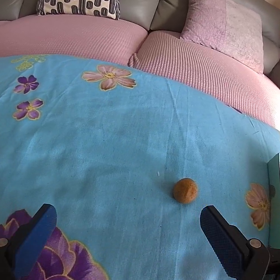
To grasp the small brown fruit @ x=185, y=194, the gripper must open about 3 centimeters.
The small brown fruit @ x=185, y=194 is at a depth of 16 centimeters.
